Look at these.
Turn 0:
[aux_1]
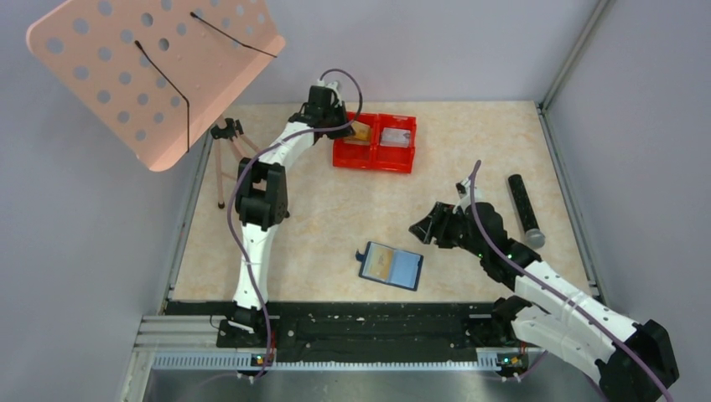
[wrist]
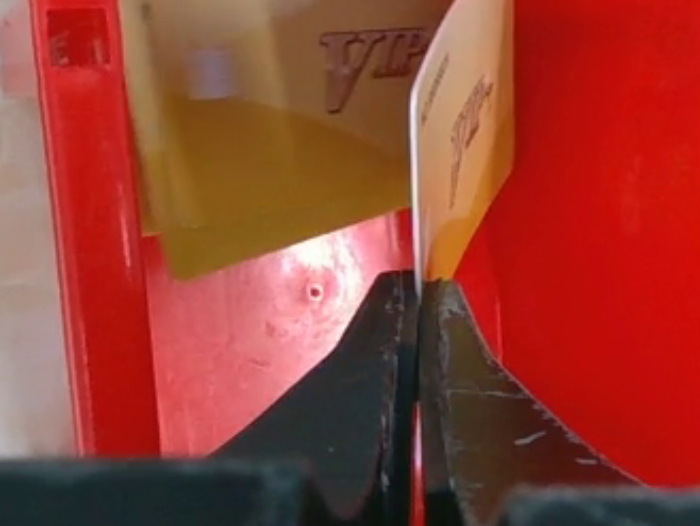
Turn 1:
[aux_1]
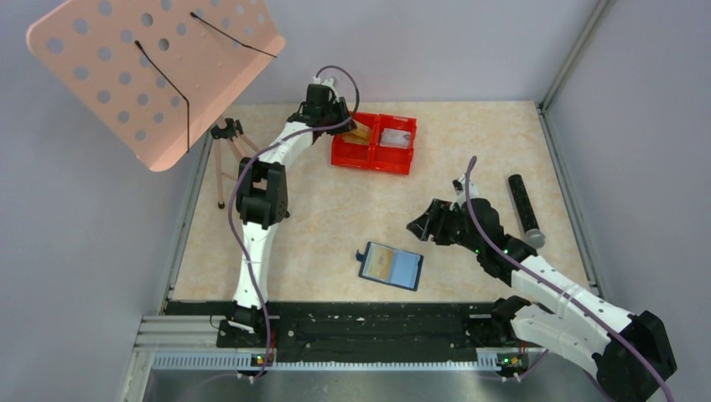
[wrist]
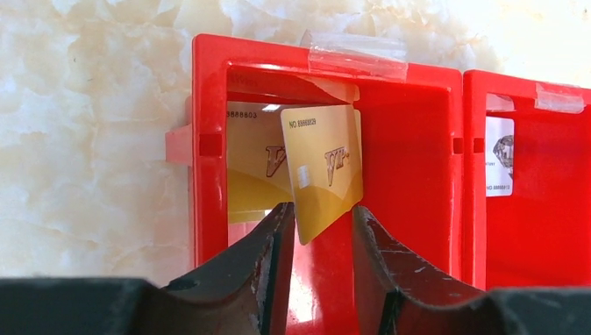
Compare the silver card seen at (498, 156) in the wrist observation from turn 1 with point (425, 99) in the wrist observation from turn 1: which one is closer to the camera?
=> point (425, 99) in the wrist observation from turn 1
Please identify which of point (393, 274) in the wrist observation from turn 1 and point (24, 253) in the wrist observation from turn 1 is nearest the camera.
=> point (393, 274) in the wrist observation from turn 1
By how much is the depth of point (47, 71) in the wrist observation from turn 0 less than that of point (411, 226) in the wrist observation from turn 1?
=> 3.0 in
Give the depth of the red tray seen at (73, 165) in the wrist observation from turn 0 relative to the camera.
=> around 4.6 in
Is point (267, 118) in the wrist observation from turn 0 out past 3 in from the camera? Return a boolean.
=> true
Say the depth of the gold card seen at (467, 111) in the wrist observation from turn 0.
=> around 6.4 in
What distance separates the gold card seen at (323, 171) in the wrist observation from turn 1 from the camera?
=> around 7.2 in
